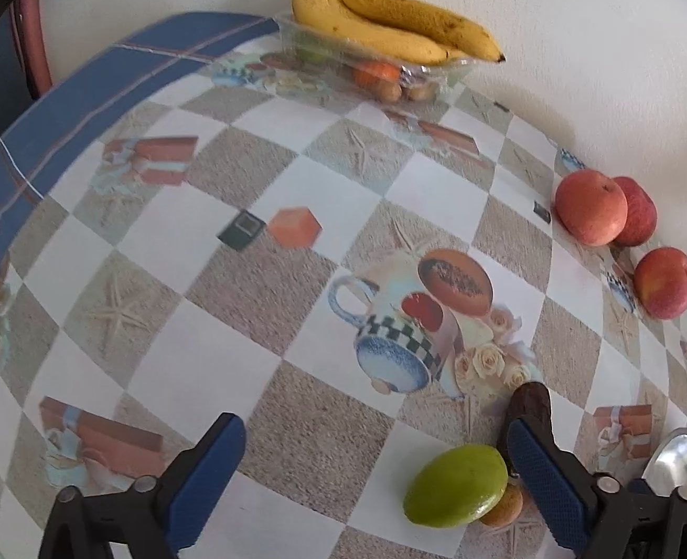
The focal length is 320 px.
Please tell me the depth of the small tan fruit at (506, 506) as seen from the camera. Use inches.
Approx. 4.8 inches.
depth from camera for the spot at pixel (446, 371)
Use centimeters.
Approx. 17.2 centimeters.
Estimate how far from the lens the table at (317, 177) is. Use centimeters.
Approx. 21.5 centimeters.
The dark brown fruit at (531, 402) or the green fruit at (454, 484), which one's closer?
The green fruit.
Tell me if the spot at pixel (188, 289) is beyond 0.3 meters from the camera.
No.
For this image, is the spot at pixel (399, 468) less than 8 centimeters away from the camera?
No.
